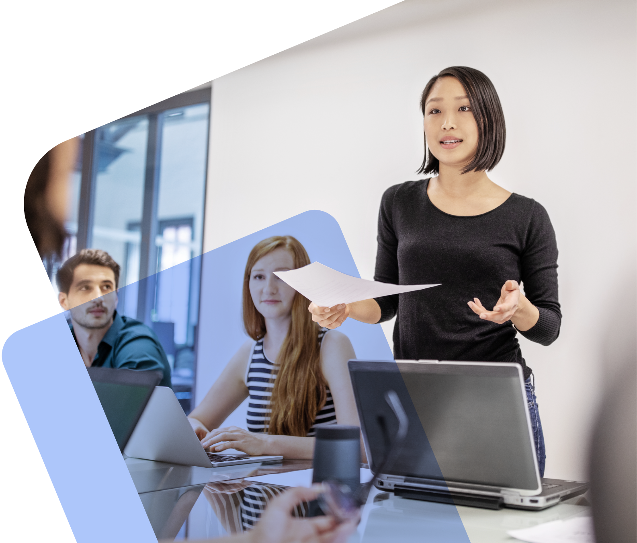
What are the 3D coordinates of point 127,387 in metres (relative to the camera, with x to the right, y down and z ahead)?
(-0.36, 0.22, 1.04)

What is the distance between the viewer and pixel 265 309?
141 centimetres

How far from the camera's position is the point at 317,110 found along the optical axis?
87.2 inches

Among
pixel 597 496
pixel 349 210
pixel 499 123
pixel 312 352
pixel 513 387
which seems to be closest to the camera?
pixel 513 387

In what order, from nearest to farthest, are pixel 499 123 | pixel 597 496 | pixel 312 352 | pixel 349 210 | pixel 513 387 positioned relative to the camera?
pixel 513 387 → pixel 312 352 → pixel 597 496 → pixel 499 123 → pixel 349 210

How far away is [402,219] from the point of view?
1.84m

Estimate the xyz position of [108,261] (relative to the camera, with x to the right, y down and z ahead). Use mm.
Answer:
(-1071, -50, 2803)

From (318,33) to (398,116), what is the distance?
531 mm

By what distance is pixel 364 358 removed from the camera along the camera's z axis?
0.87 metres

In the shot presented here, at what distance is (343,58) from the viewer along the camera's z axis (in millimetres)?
2133

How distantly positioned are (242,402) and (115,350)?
41cm

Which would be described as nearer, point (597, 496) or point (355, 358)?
point (355, 358)

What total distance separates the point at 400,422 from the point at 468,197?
3.49ft

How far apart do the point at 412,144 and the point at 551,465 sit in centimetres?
111

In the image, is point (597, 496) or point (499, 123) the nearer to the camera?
point (597, 496)

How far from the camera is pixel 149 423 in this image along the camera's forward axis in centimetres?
105

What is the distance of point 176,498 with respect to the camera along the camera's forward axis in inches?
32.3

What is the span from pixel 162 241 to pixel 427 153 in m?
1.47

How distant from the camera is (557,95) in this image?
1638 millimetres

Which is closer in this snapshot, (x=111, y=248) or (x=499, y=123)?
(x=499, y=123)

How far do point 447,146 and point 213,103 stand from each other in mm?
1253

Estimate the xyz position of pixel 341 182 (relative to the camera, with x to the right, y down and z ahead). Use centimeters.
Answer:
(9, -34, 210)

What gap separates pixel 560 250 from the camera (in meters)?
1.60
